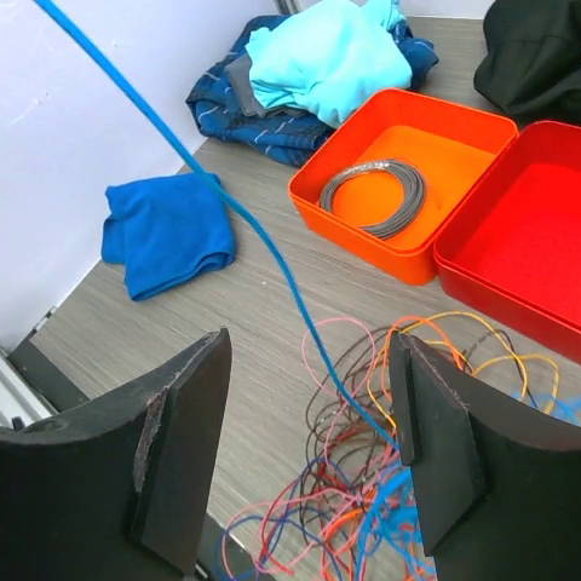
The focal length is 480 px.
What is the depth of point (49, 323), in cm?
63.0
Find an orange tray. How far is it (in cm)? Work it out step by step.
Pixel: (450, 139)
Endpoints: (349, 251), (438, 99)
Size in pixels = sqrt((438 - 349)^2 + (251 - 99)^2) = 176 px
Physical size ≈ 19.6 cm
Distance = focal length * physical size / size in pixels = 480 * 19.6 / 176 = 53.5 cm
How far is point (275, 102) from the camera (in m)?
0.62
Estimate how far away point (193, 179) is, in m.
0.62
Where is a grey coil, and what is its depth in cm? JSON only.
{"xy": [407, 174], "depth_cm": 53.6}
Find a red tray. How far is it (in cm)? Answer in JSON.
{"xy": [574, 242], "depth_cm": 43.2}
